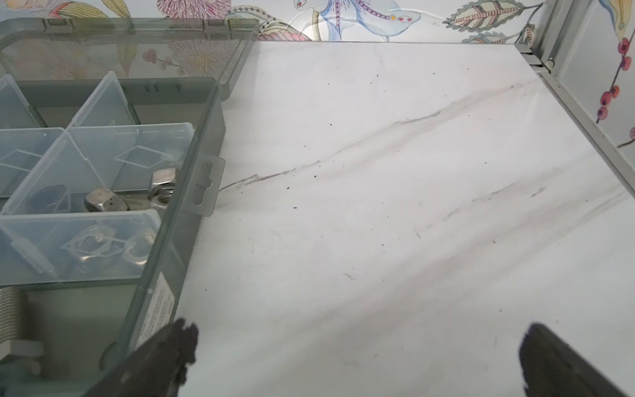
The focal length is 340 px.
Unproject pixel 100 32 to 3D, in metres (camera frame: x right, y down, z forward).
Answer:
(-0.264, -0.193, 0.430)

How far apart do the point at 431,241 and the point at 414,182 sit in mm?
50

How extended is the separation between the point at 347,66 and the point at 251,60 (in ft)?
0.36

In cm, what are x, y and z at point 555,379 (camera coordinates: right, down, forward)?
(5.6, 3.9, 8.0)

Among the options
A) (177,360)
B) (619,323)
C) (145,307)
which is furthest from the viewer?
(619,323)

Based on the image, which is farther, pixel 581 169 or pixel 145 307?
pixel 581 169

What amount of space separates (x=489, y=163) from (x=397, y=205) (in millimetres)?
90

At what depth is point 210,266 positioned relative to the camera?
0.736 feet

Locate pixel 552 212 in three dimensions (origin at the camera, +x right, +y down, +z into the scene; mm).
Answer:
(169, 9, 235)

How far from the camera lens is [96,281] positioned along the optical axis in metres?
0.22

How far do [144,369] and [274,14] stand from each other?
1.434 feet

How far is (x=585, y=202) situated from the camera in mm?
239

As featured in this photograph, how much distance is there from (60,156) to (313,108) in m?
0.19

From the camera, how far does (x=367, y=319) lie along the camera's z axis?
199mm

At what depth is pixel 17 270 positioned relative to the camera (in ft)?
0.68

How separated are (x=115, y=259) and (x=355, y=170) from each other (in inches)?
6.31

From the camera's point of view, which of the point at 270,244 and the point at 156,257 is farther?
the point at 270,244

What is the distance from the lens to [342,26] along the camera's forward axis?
43.9 centimetres

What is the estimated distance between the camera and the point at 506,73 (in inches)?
13.70

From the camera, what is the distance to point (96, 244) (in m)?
0.19

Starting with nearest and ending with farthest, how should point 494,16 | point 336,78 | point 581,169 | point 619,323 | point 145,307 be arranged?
point 145,307
point 619,323
point 581,169
point 336,78
point 494,16

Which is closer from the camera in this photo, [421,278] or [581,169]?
[421,278]

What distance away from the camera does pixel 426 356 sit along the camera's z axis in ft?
0.61
